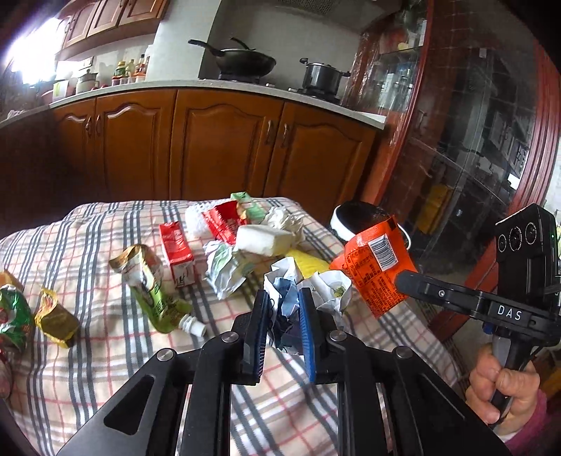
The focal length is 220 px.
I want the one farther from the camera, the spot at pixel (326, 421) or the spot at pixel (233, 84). the spot at pixel (233, 84)
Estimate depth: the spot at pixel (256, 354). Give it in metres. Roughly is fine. approx. 0.07 m
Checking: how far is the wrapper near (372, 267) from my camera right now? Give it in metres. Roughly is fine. approx. 0.15 m
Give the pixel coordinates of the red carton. (177, 253)
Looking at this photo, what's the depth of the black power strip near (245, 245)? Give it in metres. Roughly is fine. This image doesn't seem to have a black power strip in it.
